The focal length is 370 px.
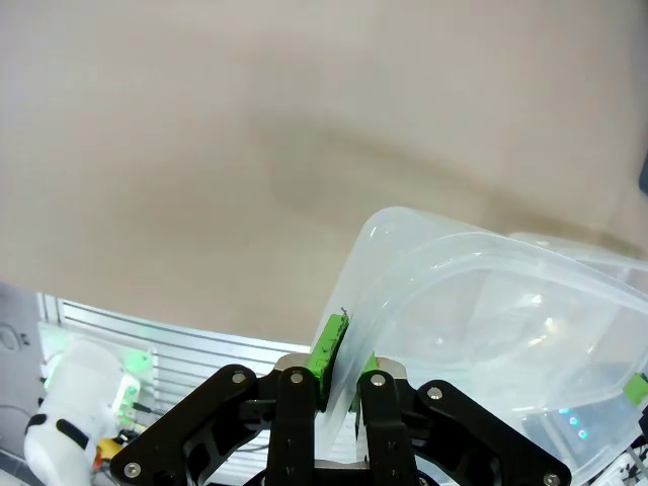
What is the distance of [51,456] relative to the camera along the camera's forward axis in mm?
347

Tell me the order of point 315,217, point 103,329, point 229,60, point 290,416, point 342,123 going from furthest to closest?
point 103,329, point 315,217, point 342,123, point 229,60, point 290,416

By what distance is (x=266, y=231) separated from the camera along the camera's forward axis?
1.139 feet

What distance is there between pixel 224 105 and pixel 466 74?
0.729 ft

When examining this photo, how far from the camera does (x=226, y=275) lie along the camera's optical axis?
36.3 centimetres

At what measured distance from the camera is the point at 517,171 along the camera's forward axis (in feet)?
1.129

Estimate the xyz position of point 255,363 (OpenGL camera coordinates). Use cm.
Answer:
(-11.6, -19.7, -59.7)

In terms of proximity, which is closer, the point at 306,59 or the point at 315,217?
the point at 306,59

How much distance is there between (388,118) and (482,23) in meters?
0.137

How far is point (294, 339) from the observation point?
0.404m

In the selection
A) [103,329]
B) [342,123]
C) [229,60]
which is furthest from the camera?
[103,329]

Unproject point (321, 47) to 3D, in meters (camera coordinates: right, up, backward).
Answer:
(-0.002, 0.171, -0.280)

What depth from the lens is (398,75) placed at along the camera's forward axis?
0.296 m

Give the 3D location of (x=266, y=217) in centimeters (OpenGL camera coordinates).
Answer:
(-5.4, 2.9, -34.1)

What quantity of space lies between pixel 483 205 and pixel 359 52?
7.78 inches

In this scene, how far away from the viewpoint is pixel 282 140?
31.2 cm

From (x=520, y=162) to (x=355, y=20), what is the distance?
218 millimetres

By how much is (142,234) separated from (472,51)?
1.196ft

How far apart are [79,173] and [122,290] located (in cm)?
13.4

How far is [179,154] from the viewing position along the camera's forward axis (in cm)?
30.7

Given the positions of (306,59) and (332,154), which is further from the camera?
(332,154)

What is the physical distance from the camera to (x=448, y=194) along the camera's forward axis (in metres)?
0.349

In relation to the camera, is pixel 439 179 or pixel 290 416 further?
pixel 439 179
